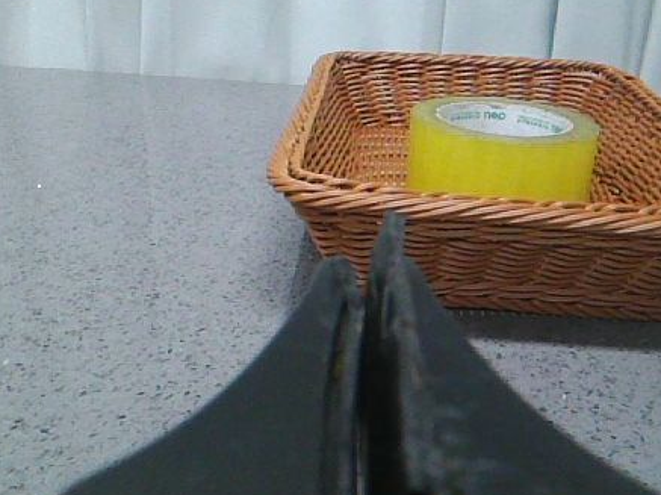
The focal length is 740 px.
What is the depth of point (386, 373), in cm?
9.4
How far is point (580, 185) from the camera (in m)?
0.414
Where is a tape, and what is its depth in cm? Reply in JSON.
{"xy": [483, 146], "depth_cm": 39.7}
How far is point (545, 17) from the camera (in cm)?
77.3
